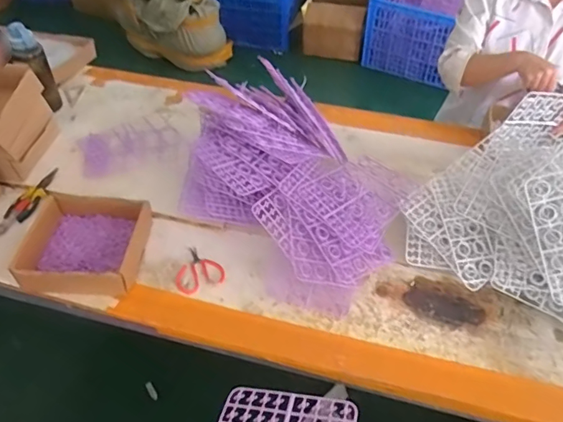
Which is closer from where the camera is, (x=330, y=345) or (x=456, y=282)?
(x=330, y=345)

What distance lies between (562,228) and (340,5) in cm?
193.0

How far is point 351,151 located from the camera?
124.7cm

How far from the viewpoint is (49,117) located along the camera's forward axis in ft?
3.784

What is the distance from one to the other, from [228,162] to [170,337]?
0.351 metres

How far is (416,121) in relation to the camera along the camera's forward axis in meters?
1.335

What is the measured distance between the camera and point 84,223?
3.375 ft

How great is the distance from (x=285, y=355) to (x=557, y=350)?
0.480m

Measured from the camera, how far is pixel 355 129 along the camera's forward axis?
4.193 feet

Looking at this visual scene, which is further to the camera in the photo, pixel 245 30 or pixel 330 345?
pixel 245 30

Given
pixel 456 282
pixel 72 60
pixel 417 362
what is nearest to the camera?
pixel 417 362

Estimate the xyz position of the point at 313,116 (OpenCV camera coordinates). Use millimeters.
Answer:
(68, -201, 1026)

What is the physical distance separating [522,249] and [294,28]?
195.8 centimetres

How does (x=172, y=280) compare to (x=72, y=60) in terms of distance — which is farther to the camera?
(x=72, y=60)

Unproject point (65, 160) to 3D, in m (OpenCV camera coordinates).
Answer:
(-0.504, -0.118, 1.139)

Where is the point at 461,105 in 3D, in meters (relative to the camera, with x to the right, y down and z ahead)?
(0.526, -0.308, 1.411)

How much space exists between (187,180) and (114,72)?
0.606 m

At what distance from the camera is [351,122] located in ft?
4.292

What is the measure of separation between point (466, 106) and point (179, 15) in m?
1.501

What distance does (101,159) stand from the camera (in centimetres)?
113.7

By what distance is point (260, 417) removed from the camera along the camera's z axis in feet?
1.977

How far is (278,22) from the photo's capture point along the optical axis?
8.144 ft

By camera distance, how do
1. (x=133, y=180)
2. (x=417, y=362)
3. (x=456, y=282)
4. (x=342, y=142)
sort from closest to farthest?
(x=417, y=362), (x=456, y=282), (x=133, y=180), (x=342, y=142)
